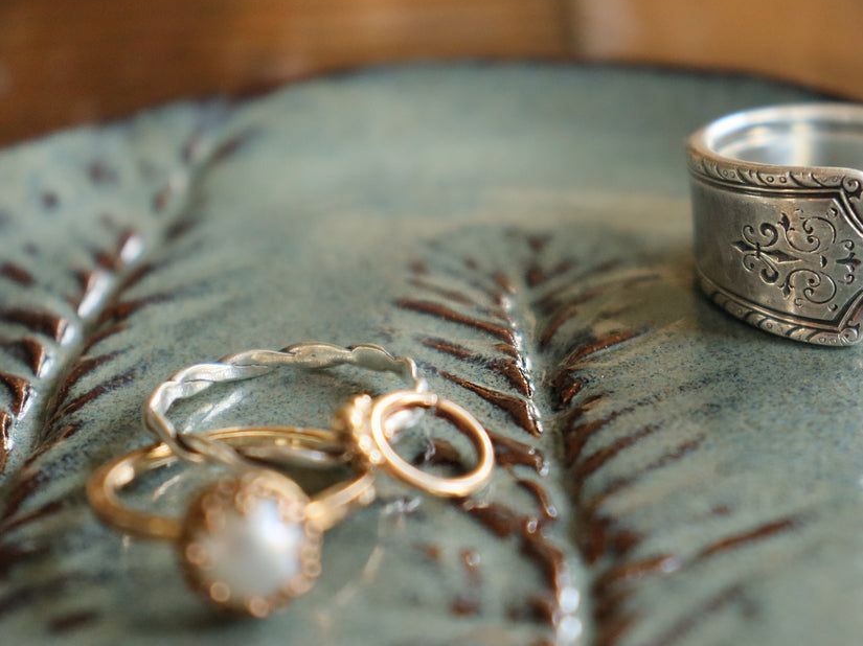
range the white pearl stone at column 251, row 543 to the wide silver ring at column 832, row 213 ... 0.052 meters
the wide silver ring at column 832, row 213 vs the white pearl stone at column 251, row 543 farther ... the wide silver ring
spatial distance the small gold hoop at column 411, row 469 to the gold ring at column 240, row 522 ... 0.014 meters
